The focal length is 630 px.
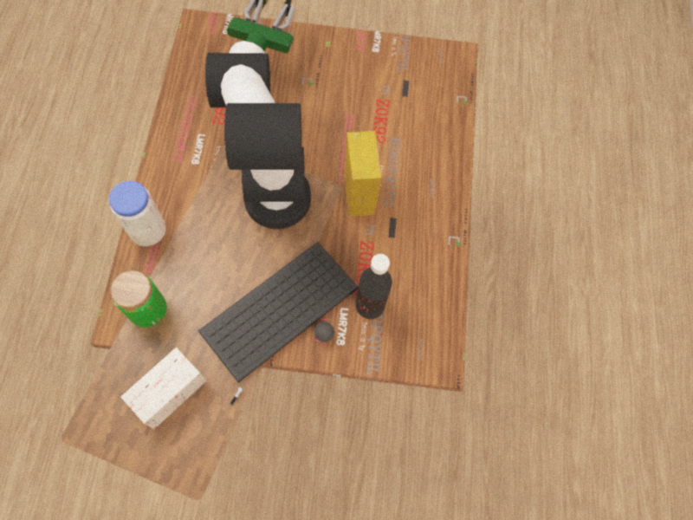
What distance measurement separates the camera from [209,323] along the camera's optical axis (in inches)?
48.08

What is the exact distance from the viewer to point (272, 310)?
1233 millimetres

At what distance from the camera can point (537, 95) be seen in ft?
8.117

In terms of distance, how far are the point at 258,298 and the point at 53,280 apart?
1.187 meters

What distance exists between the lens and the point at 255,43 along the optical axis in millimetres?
1297

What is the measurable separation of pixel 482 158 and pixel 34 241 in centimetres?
163.2

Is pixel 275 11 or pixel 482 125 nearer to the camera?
pixel 482 125

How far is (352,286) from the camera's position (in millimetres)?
1262

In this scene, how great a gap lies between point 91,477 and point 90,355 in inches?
14.74

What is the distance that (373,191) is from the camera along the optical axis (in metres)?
1.242

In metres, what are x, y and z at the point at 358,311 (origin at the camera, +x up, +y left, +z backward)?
(-0.103, -0.023, -1.251)

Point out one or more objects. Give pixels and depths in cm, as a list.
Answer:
- box (164, 388): 111.3 cm
- bottle (374, 288): 110.8 cm
- keyboard (277, 311): 123.3 cm
- ball (324, 332): 119.9 cm

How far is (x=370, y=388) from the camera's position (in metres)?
2.011

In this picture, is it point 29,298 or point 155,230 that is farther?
point 29,298

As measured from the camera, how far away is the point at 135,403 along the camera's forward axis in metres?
1.102

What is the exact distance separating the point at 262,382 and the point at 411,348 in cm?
89.4

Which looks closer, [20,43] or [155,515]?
[155,515]

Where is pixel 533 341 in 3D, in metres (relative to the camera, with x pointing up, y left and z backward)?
(-0.274, -0.624, -2.092)
